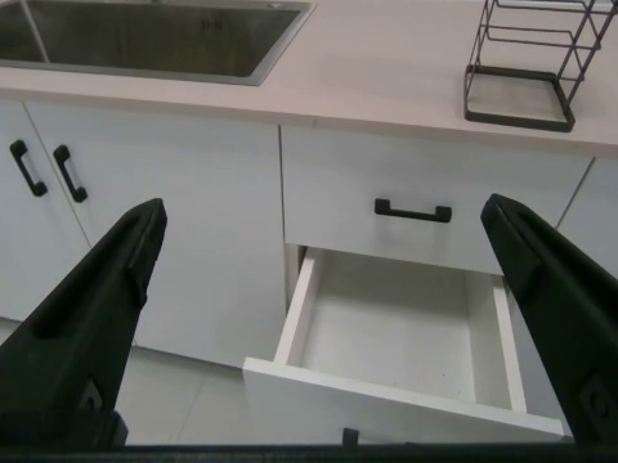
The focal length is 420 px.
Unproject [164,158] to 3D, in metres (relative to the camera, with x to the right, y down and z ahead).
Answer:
(-0.212, -0.106, 0.614)

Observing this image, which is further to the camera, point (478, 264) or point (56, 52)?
point (56, 52)

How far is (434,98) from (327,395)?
39.9 centimetres

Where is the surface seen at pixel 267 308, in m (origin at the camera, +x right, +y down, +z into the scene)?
(-0.081, 0.146, 0.799)

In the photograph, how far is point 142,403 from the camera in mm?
992

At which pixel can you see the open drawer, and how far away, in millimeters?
[296,309], 636 millimeters

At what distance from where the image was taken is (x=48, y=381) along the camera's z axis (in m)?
0.069

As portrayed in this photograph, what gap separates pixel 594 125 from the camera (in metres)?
0.500

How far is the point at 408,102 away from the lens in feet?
1.774

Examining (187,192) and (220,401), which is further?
(220,401)

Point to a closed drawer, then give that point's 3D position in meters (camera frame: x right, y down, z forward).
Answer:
[337,174], at (0.038, -0.077, 0.576)

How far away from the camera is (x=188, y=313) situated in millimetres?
861

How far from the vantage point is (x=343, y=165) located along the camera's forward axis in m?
0.566

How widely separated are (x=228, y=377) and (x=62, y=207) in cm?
55.8

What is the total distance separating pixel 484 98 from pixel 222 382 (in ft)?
2.780

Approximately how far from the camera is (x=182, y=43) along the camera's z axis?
933 millimetres

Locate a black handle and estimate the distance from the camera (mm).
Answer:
(413, 215), 572 mm

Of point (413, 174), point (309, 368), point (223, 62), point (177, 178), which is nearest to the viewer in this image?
point (413, 174)

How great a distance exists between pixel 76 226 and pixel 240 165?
37.0 cm

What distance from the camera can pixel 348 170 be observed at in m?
0.571
